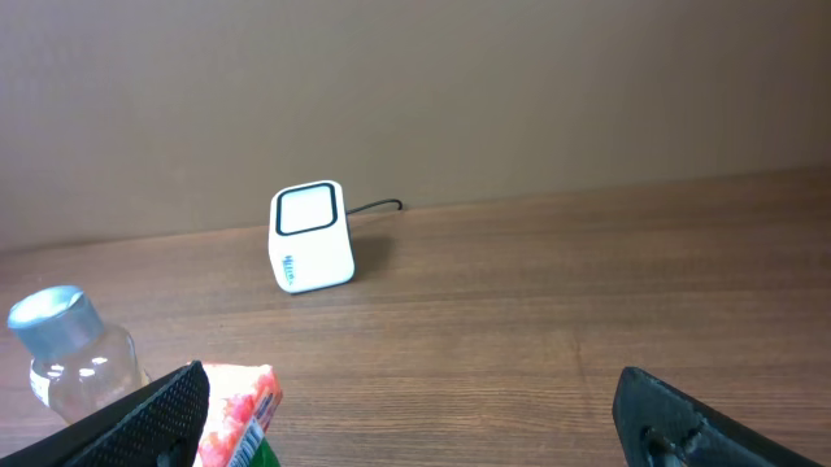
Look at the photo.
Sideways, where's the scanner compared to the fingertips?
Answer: Left 0.112 m.
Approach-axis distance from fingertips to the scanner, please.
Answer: 0.347 m.
